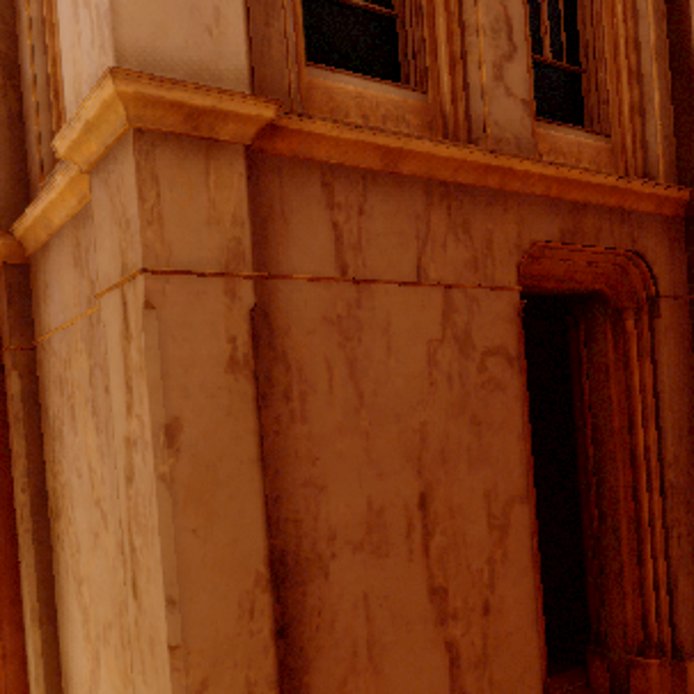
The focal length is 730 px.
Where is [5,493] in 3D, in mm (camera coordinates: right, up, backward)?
(-2997, -1285, -5981)

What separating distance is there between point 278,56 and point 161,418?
236cm

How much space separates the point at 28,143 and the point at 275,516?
4.04 m

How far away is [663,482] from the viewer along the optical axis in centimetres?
681

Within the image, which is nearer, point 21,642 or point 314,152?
point 314,152

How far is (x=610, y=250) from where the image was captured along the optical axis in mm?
6630

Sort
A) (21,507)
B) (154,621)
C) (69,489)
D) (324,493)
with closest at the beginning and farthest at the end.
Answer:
(154,621) → (324,493) → (69,489) → (21,507)

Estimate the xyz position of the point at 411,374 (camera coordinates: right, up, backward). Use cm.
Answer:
(40, -21, -499)

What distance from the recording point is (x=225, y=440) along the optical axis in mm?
3861

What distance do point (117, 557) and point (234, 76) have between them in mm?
3041

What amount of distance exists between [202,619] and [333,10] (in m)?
4.29

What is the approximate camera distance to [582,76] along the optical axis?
7355 millimetres

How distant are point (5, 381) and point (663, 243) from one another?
5.93m

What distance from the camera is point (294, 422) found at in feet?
14.3

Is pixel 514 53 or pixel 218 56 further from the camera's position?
pixel 514 53

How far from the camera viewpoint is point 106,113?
380 cm

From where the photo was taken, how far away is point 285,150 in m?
4.54

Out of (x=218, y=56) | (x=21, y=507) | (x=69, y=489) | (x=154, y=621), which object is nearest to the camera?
(x=154, y=621)

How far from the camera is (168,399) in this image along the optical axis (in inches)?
145

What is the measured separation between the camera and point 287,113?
4431mm

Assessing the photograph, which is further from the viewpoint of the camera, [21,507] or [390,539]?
[21,507]

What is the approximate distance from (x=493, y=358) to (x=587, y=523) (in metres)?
2.57

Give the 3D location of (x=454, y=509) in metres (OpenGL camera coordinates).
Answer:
(0.72, -1.15, -5.09)
